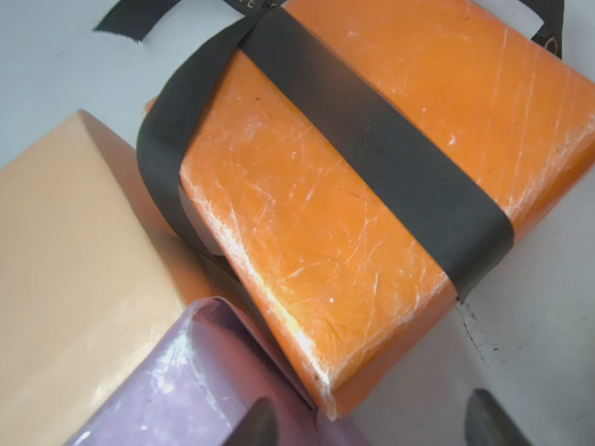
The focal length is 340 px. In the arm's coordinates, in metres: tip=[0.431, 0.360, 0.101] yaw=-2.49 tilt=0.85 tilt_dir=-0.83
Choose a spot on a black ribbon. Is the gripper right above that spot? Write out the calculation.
Black ribbon: pixel (435, 200)
Spot straight below the gripper: (344, 405)
Gap right in the image ≈ 0.032 m
Gap up in the image ≈ 0.060 m
Image right, in the arm's axes = (cos(yaw), sin(yaw)) = (cos(-2.49), sin(-2.49)) = (-0.795, -0.606)
Image up, in the arm's axes = (-sin(yaw), cos(yaw)) = (0.606, -0.795)
Move = gap right * image right + gap up * image up = 0.032 * (-0.795, -0.606) + 0.060 * (0.606, -0.795) = (0.011, -0.067) m
Target = tip + move = (0.431, 0.360) + (0.011, -0.067) = (0.442, 0.293) m
Length of the move = sqrt(0.011^2 + (-0.067)^2) = 0.068 m
Lined up (within 0.02 m)? 0.068 >= 0.02, so no
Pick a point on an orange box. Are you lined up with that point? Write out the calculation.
Orange box: pixel (350, 291)
Spot straight below the gripper: (344, 405)
Gap right in the image ≈ 0.002 m
Gap up in the image ≈ 0.031 m
Image right, in the arm's axes = (cos(yaw), sin(yaw)) = (cos(-2.49), sin(-2.49)) = (-0.795, -0.606)
Image up, in the arm's axes = (-sin(yaw), cos(yaw)) = (0.606, -0.795)
Move = gap right * image right + gap up * image up = 0.002 * (-0.795, -0.606) + 0.031 * (0.606, -0.795) = (0.017, -0.026) m
Target = tip + move = (0.431, 0.360) + (0.017, -0.026) = (0.448, 0.334) m
Length of the move = sqrt(0.017^2 + (-0.026)^2) = 0.031 m
Lined up (within 0.02 m)? 0.031 >= 0.02, so no
